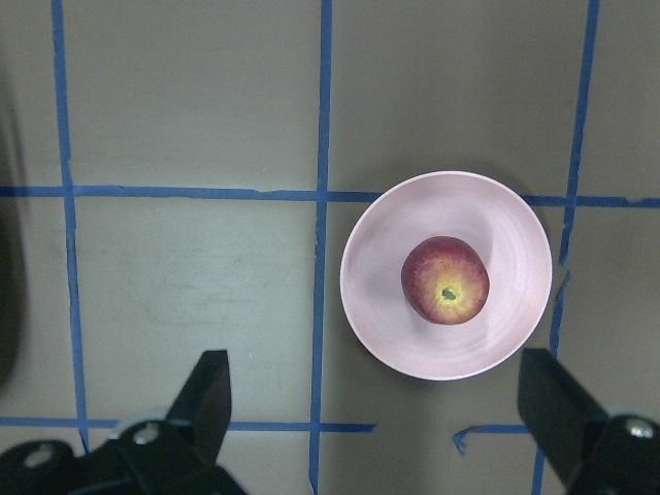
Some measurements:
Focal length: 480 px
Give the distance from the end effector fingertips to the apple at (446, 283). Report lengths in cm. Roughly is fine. approximately 25 centimeters
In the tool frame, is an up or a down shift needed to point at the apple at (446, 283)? down
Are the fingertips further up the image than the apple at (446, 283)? no
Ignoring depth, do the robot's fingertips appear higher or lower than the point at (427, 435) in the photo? higher
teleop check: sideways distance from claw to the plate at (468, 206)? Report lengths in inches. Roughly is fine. right: 4 inches
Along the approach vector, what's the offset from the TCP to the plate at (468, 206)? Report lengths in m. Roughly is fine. approximately 0.30 meters
